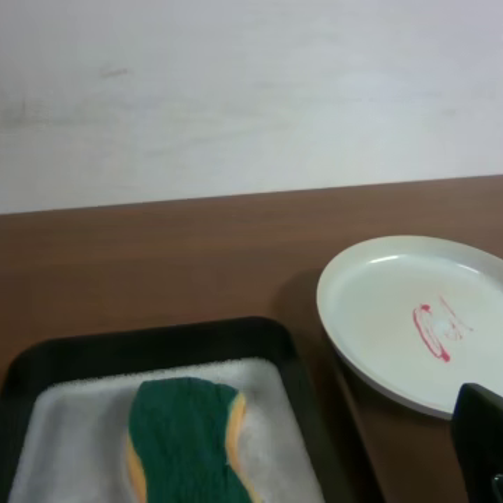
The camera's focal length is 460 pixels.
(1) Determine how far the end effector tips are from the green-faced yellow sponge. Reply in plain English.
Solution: From the end effector fingertips to the green-faced yellow sponge it is 20 centimeters.
